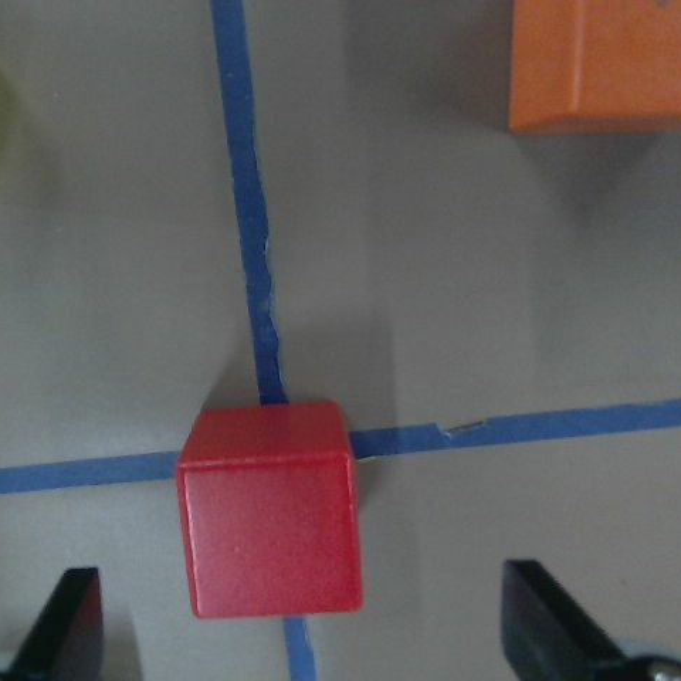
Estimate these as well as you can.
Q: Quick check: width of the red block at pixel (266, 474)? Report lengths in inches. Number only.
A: 1.9
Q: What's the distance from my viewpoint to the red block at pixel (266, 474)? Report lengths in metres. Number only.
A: 0.180
